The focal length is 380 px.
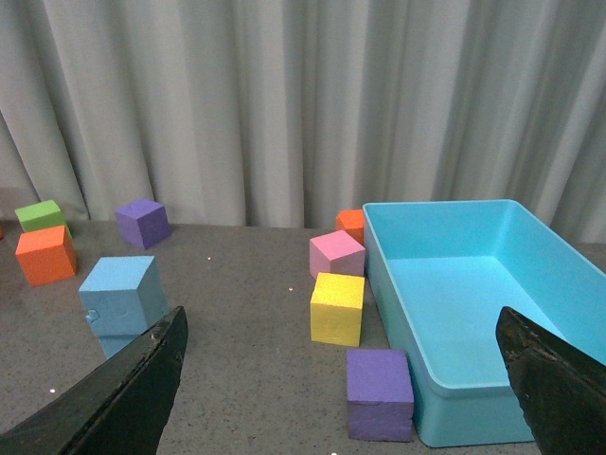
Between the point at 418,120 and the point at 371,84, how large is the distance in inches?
4.06

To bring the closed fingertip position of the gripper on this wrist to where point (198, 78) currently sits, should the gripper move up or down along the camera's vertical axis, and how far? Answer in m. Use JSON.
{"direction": "up", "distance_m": 0.259}

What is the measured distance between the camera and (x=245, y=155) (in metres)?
0.677

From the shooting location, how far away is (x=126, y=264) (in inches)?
16.31

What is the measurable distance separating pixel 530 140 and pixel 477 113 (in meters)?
0.102

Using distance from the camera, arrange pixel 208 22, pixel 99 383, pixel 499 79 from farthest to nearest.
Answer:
pixel 499 79, pixel 208 22, pixel 99 383

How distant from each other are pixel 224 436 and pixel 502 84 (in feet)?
2.091

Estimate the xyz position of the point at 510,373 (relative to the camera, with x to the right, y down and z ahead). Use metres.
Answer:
(0.052, 0.035, 0.094)

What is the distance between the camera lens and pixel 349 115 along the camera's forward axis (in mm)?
621

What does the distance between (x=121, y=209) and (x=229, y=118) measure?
0.246 metres

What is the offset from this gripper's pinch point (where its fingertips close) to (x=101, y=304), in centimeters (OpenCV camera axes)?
(-21.4, 5.2, 28.2)

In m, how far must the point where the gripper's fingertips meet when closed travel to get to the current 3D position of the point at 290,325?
0.402

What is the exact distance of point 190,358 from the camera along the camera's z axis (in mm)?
443

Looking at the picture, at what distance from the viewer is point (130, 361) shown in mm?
76

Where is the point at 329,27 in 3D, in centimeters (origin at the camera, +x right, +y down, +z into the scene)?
(4.1, -31.4, 57.6)

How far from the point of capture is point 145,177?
697mm

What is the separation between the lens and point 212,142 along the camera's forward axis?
0.628 metres

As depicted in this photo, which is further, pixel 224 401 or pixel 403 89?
pixel 403 89

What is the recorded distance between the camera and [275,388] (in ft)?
1.338

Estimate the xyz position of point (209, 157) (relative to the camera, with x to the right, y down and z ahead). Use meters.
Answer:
(-0.160, -0.126, 0.641)

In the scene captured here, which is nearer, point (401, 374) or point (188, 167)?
point (401, 374)

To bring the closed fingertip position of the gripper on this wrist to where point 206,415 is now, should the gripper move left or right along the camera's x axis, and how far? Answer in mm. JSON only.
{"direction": "left", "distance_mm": 106}

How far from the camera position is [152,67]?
60.6cm

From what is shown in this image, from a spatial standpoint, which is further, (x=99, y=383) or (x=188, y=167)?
(x=188, y=167)

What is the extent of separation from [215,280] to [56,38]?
428 millimetres

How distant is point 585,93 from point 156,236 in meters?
0.728

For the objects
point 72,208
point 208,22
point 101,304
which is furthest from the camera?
point 72,208
